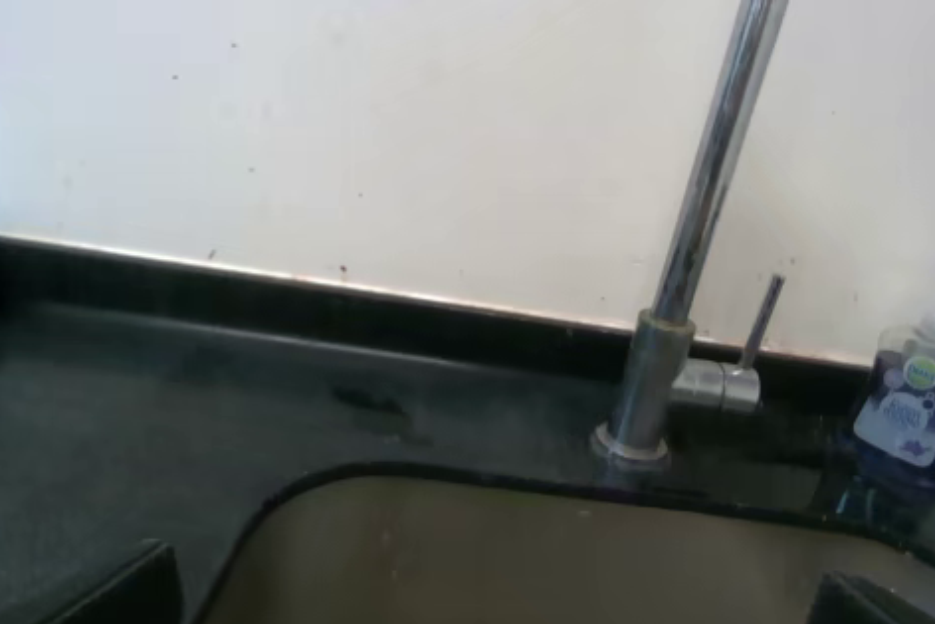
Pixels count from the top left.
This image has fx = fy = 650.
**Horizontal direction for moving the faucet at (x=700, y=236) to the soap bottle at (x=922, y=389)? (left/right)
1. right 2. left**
1

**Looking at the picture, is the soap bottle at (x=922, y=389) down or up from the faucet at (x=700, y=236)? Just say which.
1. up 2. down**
2

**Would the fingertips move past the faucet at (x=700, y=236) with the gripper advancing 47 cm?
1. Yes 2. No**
1

